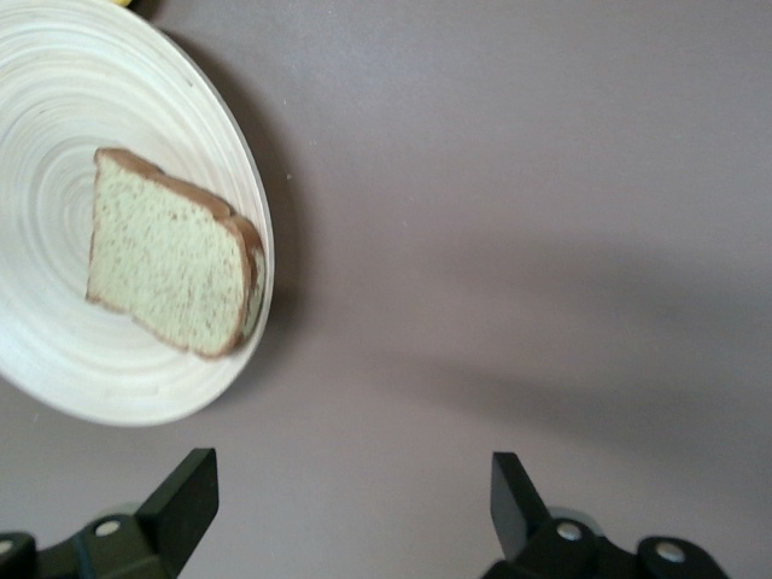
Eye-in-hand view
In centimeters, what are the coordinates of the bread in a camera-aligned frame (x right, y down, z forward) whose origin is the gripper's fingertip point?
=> [-13.6, -8.0, 15.5]
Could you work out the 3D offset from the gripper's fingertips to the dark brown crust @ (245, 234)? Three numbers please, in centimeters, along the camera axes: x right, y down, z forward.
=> [-7.8, -9.5, 12.5]
